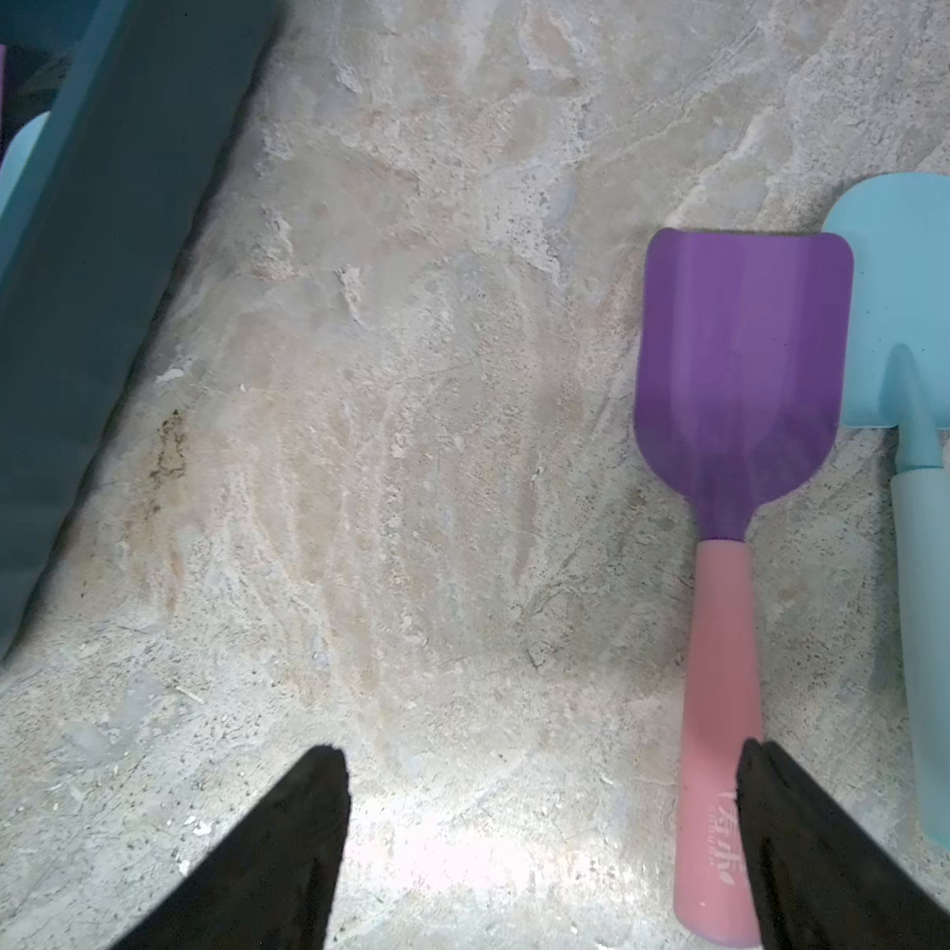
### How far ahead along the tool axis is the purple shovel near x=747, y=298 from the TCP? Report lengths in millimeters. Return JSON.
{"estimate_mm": 132}

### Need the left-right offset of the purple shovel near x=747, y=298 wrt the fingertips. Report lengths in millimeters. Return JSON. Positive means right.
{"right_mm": 76}

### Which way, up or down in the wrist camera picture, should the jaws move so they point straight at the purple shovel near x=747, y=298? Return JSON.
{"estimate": "up"}

